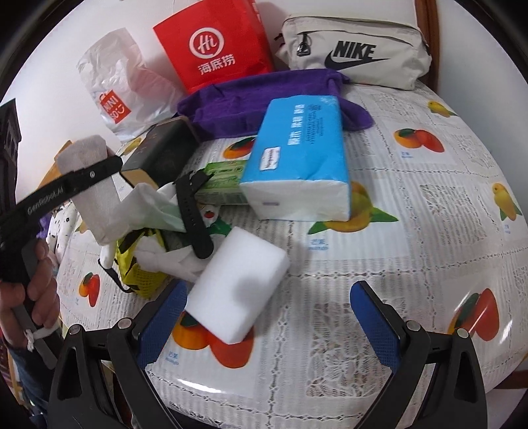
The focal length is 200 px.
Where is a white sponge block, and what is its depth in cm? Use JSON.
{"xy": [243, 274], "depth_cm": 13.7}
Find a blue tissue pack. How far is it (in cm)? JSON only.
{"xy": [296, 173], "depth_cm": 15.0}
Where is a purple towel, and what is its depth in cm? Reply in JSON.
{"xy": [228, 109], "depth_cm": 36.6}
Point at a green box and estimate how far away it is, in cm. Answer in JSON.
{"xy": [220, 191], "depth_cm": 20.5}
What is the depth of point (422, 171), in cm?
18.6
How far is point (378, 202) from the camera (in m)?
0.18
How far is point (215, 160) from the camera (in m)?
0.28
